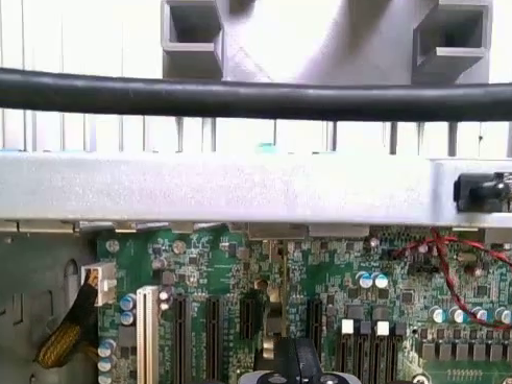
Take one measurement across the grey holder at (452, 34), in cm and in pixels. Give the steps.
Actual size ≈ 4.4 cm
Edge pixels: (413, 40), (487, 40)
Size in the image = 487 - 413 = 74 px
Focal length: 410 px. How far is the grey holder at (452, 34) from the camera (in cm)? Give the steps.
Depth = focal length × actual size / size in the image = 410 × 4.4 / 74 = 24.4 cm
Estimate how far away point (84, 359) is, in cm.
25.8
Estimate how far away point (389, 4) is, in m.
0.256
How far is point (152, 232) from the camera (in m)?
0.256
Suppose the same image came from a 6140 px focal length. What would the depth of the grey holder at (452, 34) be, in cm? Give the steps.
Depth = focal length × actual size / size in the image = 6140 × 4.4 / 74 = 365.1 cm
